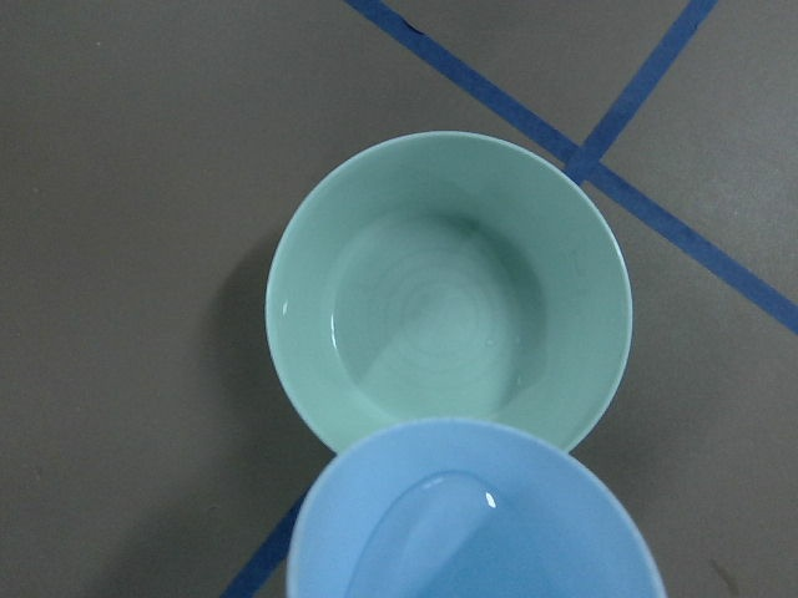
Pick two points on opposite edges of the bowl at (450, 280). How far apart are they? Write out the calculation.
Real size ≈ 11.9 cm
Opposite edges: (267, 292), (628, 290)
Size in pixels = √((628 - 267)² + (292 - 290)²) = 361 px
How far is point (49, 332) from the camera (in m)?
0.23
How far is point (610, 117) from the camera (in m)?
0.24
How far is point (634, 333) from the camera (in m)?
0.23
